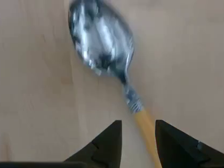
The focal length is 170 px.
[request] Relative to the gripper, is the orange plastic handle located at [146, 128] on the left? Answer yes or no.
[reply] no
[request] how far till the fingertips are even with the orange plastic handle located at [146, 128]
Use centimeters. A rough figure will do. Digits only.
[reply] 4
